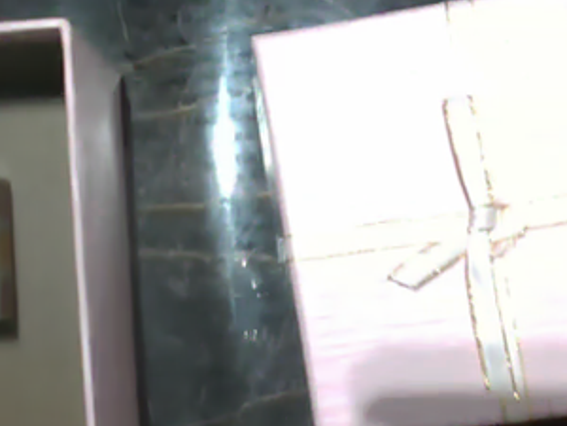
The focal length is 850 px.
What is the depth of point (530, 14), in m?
0.303
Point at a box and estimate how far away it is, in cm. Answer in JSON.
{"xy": [482, 131], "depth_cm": 30.3}
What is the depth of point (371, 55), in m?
0.305
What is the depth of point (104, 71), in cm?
31.3
